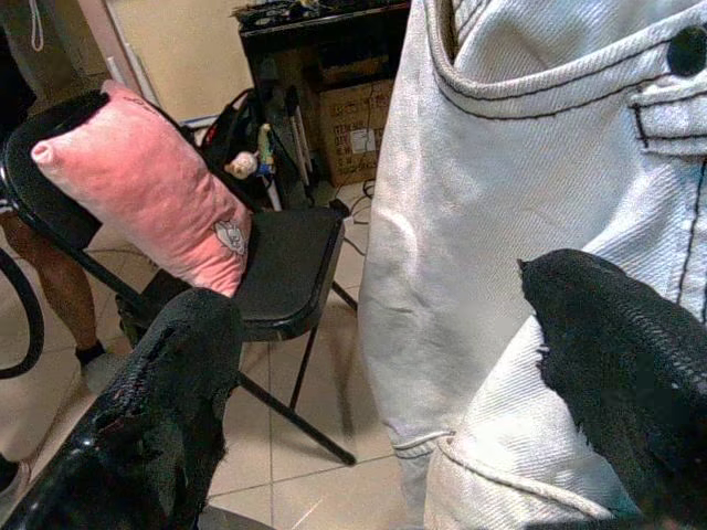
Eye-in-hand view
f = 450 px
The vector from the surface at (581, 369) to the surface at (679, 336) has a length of 2.2 cm.
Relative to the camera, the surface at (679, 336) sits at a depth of 6.3 cm.
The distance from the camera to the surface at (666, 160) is 8.8 cm.
